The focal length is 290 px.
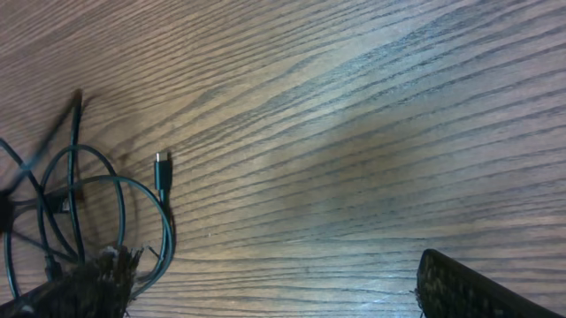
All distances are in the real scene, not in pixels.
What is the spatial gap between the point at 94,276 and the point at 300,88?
0.15 m

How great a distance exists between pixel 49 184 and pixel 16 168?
47mm

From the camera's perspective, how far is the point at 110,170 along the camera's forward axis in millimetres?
241

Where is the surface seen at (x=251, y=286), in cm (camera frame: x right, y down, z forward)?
(-2.2, 9.8, 21.6)

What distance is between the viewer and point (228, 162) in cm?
20.9

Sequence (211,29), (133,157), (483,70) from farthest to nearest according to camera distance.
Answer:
1. (133,157)
2. (211,29)
3. (483,70)

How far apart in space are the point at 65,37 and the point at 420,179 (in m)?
0.30

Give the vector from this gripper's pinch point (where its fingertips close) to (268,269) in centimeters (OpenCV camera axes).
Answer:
(-0.9, 4.8, 11.5)

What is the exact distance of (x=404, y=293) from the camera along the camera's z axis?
0.18 meters

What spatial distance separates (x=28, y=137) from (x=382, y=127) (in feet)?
1.05

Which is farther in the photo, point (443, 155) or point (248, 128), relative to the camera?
point (248, 128)

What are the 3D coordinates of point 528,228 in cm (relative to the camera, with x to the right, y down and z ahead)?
(13.6, 3.9, 15.6)

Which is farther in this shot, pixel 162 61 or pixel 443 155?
pixel 162 61

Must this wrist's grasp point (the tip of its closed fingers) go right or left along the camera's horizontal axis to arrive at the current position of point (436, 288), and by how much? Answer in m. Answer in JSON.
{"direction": "right", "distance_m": 0.046}

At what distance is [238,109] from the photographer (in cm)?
20.2

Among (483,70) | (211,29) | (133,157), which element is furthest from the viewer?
(133,157)

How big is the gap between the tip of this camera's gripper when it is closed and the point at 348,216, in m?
0.10

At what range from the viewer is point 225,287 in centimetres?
22.4

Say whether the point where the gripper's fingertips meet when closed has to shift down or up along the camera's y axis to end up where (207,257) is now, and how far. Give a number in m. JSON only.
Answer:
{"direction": "down", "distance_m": 0.044}

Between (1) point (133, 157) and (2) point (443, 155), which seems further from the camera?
(1) point (133, 157)

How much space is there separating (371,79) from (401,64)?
0.02m

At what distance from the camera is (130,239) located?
24.9cm

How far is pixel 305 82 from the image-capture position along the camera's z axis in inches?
7.28

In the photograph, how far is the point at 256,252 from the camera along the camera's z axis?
8.32 inches

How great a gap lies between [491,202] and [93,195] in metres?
0.30

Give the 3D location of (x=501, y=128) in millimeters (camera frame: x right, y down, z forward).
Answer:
(120, -16, 155)

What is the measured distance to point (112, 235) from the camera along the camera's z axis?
25.5cm
